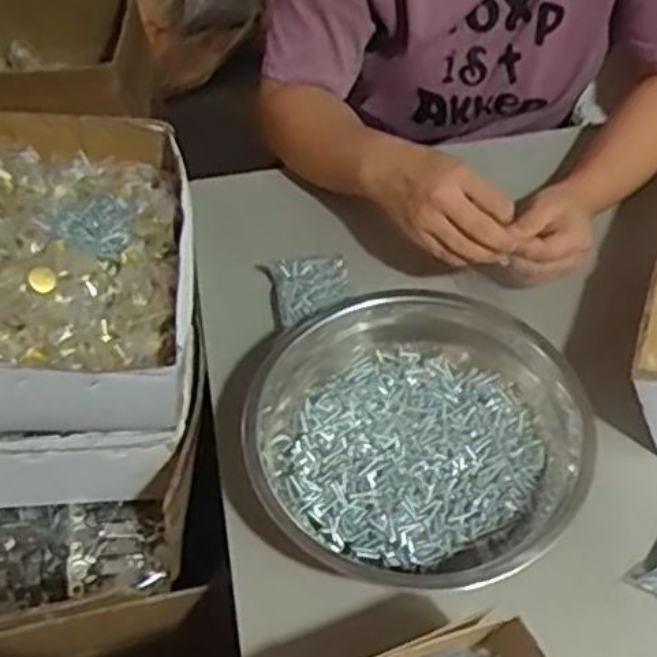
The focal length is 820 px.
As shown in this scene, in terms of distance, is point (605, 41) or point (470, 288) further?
point (605, 41)

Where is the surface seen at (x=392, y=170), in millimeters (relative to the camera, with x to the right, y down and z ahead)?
(54, -133, 713)

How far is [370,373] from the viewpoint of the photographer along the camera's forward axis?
67.8 centimetres

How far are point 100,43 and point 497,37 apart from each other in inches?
26.67

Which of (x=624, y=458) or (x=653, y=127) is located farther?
(x=653, y=127)

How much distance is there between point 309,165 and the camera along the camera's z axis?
0.86m

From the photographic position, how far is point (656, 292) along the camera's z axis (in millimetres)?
648

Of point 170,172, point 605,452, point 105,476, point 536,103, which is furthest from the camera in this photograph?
point 536,103

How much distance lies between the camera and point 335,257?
0.75 m

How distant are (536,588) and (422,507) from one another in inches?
3.97

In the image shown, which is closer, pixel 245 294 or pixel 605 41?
pixel 245 294

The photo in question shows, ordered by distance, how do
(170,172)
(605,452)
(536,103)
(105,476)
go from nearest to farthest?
(605,452) → (105,476) → (170,172) → (536,103)

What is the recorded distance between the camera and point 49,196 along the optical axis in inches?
30.91

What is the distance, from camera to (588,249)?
0.72 m

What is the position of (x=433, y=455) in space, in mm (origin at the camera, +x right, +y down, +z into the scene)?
(83, 101, 642)

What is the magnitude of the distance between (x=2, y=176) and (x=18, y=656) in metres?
0.44

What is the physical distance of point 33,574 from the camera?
0.73 metres

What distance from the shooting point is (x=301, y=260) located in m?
0.74

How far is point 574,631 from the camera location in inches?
22.82

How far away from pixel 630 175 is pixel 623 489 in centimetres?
32.3

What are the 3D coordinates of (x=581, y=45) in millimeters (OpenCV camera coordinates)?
(245, -272, 825)

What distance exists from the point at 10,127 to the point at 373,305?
369 millimetres

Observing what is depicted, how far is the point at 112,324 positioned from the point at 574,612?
443 millimetres
